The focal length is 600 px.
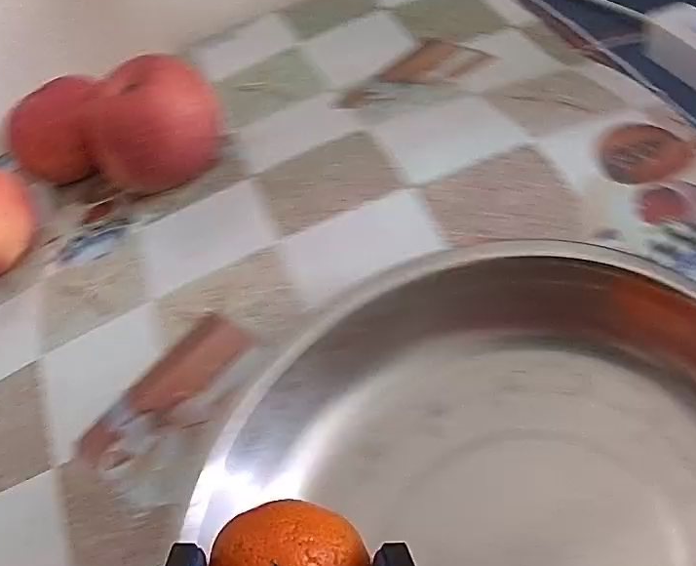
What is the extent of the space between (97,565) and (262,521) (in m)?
0.134

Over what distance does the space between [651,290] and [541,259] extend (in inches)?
1.64

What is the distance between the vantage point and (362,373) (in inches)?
8.45

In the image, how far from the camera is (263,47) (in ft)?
1.294

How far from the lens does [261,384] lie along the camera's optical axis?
0.198m

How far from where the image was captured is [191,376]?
0.787 feet

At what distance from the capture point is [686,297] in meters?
0.185

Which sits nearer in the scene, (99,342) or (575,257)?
(575,257)

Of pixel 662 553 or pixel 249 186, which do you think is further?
pixel 249 186

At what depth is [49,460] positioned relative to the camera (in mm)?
233

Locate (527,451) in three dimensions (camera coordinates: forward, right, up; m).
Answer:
(0.196, 0.064, -0.056)

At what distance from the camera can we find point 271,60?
384 mm

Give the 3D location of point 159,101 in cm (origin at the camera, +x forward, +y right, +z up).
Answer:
(29.0, -9.4, 9.7)

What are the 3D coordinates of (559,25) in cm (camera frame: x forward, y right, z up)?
(35.2, 13.9, 17.3)

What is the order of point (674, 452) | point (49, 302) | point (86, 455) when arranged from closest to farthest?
point (674, 452) < point (86, 455) < point (49, 302)

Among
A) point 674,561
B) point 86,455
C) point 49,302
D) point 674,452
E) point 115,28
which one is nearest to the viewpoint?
point 674,561

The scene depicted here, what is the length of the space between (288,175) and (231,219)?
0.121 ft

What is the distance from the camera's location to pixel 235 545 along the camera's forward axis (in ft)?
0.359

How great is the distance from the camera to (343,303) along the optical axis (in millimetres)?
210

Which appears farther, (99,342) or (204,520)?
(99,342)

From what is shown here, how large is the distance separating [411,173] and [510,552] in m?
0.171

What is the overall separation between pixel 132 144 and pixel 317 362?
16.8 cm

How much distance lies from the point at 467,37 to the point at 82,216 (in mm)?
264
